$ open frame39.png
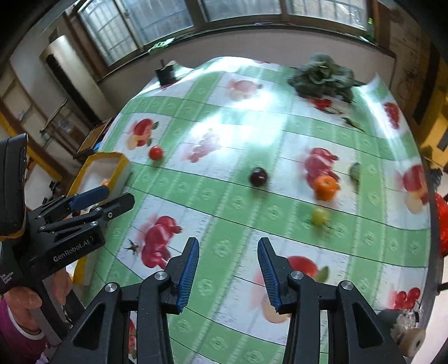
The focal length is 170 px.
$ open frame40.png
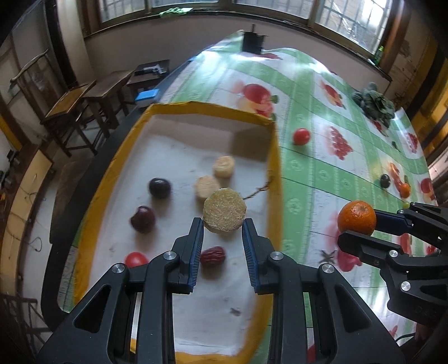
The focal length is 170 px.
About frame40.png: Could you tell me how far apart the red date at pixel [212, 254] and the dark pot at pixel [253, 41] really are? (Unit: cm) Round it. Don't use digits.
Forty-seven centimetres.
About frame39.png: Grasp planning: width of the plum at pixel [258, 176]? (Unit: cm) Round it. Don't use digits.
Three centimetres.
